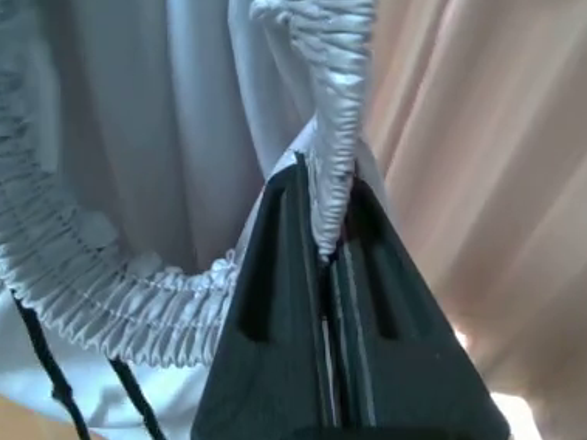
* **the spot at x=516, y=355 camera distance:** 99 cm
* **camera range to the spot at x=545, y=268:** 85 cm
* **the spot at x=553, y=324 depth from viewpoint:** 89 cm
